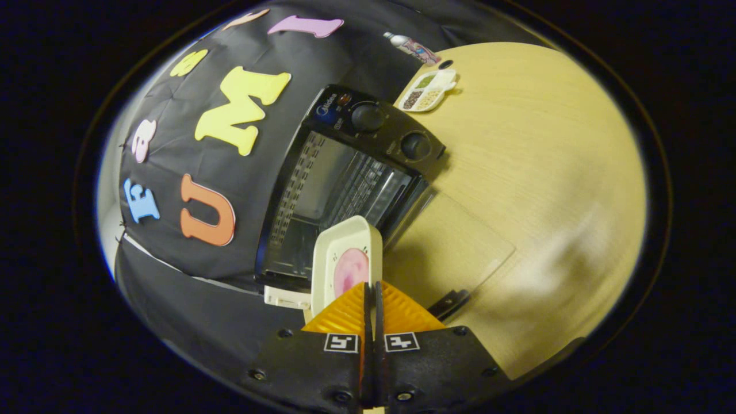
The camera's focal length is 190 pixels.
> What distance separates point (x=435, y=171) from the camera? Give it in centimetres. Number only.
26.6
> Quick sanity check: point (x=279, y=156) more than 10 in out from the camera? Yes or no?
yes
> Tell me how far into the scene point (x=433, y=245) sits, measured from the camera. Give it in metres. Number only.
0.237
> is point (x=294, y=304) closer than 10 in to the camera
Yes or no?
no
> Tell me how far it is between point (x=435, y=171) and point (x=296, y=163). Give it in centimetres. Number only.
20.0
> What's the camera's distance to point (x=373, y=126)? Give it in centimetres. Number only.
18.4
